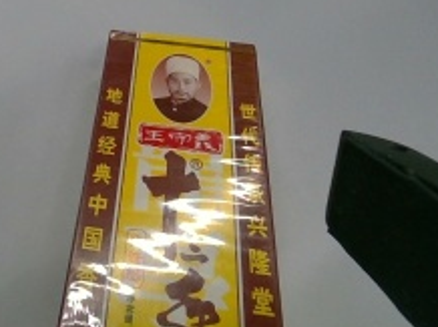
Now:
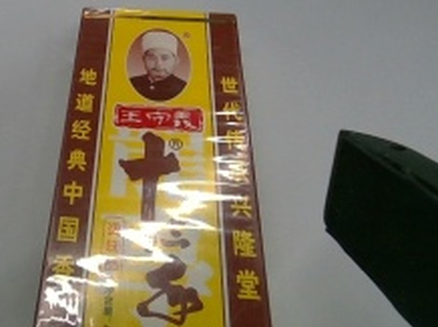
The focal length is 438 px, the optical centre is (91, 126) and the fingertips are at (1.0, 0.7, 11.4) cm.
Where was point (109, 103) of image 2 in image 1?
[134, 121]
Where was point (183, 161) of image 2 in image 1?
[203, 180]
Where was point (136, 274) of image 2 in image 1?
[157, 285]
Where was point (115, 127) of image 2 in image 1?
[139, 145]
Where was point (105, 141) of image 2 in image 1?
[129, 157]
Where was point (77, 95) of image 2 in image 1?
[103, 112]
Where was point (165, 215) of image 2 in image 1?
[185, 230]
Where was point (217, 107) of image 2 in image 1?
[236, 131]
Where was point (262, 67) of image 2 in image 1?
[278, 96]
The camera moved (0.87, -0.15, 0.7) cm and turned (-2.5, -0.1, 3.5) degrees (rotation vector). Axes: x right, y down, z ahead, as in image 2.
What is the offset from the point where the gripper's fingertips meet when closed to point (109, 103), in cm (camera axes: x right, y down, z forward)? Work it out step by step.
In image 1: (134, 121)
Lens distortion: small
Corrected for the turn = (134, 121) rotated by (2.5, 0.1, -3.5) degrees = (134, 99)
Parallax in x = 134 − 109 = 25 px
Pixels from centre = 134 − 91 = 43 px
Depth = (focal length × move right − pixels from centre × move ahead) ÷ parallax = (438 × 0.87 − 43 × 0.7) ÷ 25 = (381.06 − 30.1) ÷ 25 = 350.96 ÷ 25 = 14.0 cm
Right of the camera = (x − centre x) × depth ÷ focal length = (109 − 91) × 14.0 ÷ 438 = 0.6 cm
Down from the camera = (y − centre y) × depth ÷ focal length = (103 − 126) × 14.0 ÷ 438 = -0.7 cm
Offset = (right, down, depth) − fingertips = (0.6, -0.7, 14.0) − (1.0, 0.7, 11.4) = (-0.4, -1.4, 2.6) cm
Between the fingers? no
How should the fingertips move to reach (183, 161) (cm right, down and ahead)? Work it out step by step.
In image 1: (203, 180)
Lens distortion: small
Corrected for the turn = (203, 180) rotated by (2.5, 0.1, -3.5) degrees = (206, 154)
Parallax in x = 206 − 183 = 23 px
Pixels from centre = 206 − 91 = 115 px
Depth = (focal length × move right − pixels from centre × move ahead) ÷ parallax = (438 × 0.87 − 115 × 0.7) ÷ 23 = (381.06 − 80.5) ÷ 23 = 300.56 ÷ 23 = 13.1 cm
Right of the camera = (x − centre x) × depth ÷ focal length = (183 − 91) × 13.1 ÷ 438 = 2.8 cm
Down from the camera = (y − centre y) × depth ÷ focal length = (161 − 126) × 13.1 ÷ 438 = 1.0 cm
Offset = (right, down, depth) − fingertips = (2.8, 1.0, 13.1) − (1.0, 0.7, 11.4) = (1.8, 0.3, 1.7) cm
Between the fingers? maybe
